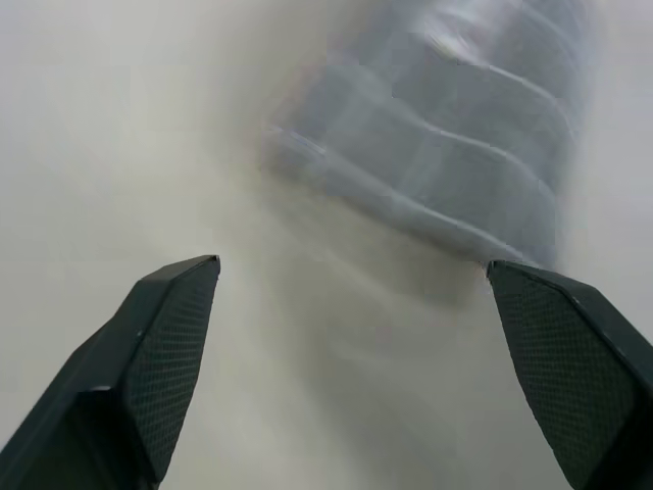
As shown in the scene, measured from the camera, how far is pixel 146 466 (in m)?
0.064

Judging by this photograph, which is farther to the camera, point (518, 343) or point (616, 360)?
point (518, 343)

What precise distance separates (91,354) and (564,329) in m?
0.078

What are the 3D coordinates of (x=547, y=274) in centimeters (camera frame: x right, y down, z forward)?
(4.6, 0.6, 8.2)

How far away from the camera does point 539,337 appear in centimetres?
7.8

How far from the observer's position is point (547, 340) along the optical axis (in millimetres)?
75

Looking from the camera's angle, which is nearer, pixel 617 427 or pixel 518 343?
pixel 617 427

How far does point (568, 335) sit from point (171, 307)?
70mm

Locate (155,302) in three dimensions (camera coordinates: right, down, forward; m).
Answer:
(-0.028, 0.009, 0.068)

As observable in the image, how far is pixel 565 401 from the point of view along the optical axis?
0.228ft

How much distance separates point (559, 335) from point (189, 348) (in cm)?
7.0

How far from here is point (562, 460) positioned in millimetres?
71

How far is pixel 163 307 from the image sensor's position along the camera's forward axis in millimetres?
68

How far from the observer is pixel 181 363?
7.6 centimetres

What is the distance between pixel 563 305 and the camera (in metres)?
0.071

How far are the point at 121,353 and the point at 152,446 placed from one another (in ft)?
0.056

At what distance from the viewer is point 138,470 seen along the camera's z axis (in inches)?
2.51

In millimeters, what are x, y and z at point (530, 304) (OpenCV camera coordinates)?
(42, 12, 82)
